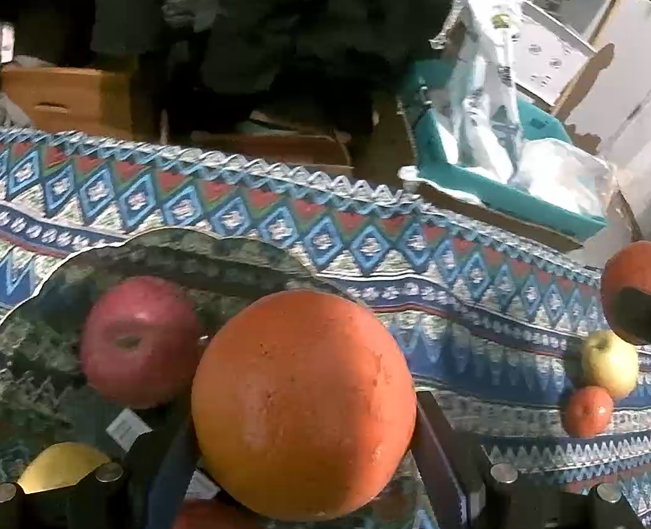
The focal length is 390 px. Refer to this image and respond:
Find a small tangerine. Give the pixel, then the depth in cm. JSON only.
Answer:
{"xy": [588, 409], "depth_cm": 26.0}

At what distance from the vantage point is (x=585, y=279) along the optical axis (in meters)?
0.360

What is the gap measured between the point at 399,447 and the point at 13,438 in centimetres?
22.8

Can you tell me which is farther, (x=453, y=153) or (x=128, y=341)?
(x=453, y=153)

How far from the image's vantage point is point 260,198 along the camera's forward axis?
0.288m

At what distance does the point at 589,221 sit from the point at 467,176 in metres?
0.255

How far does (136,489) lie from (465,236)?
31.5cm

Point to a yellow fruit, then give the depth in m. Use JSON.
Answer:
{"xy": [61, 467], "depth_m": 0.126}

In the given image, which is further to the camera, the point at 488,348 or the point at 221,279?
the point at 488,348

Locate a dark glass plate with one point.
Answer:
(12,325)

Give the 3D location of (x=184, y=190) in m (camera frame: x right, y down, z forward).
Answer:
(-0.105, -0.057, 0.273)

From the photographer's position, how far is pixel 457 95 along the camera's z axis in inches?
18.65

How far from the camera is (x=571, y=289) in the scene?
0.349 metres

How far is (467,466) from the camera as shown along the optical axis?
76mm

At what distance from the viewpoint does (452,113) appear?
1.644ft

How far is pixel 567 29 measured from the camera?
501 millimetres

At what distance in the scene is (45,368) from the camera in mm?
191

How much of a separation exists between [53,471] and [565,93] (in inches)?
35.80

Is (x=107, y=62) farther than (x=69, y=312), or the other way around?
(x=107, y=62)

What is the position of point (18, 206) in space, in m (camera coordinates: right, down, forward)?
(-0.230, -0.050, 0.222)
